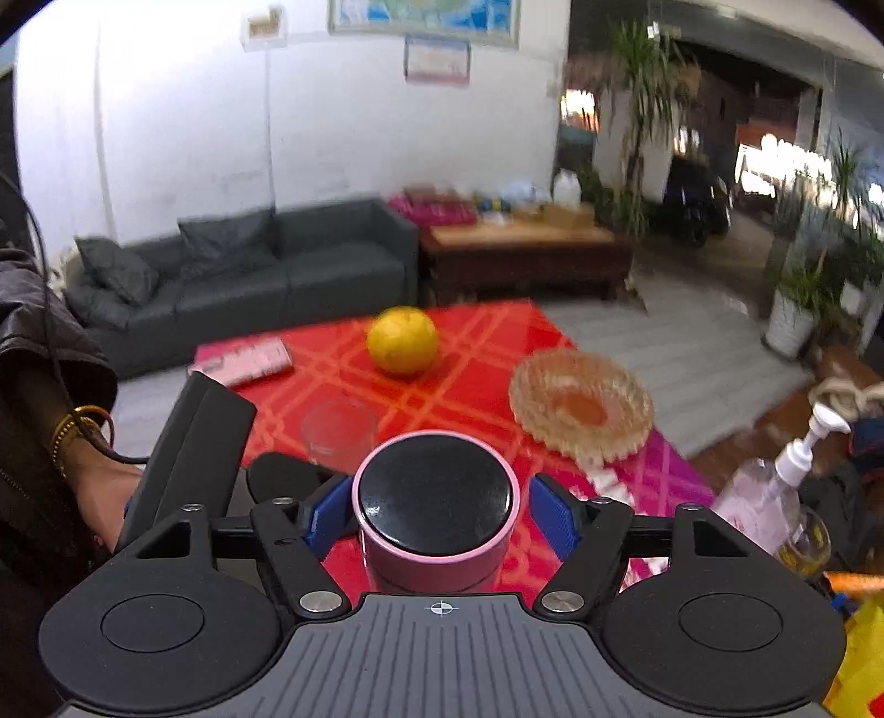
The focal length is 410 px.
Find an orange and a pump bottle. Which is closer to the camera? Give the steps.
Orange: at (402, 340), depth ≈ 55.2 cm
Pump bottle: at (774, 492), depth ≈ 24.7 cm
Compare the depths: 24.7 < 55.2
Answer: pump bottle
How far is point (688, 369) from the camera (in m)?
2.030
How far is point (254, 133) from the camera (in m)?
1.743
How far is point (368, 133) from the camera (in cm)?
201.3
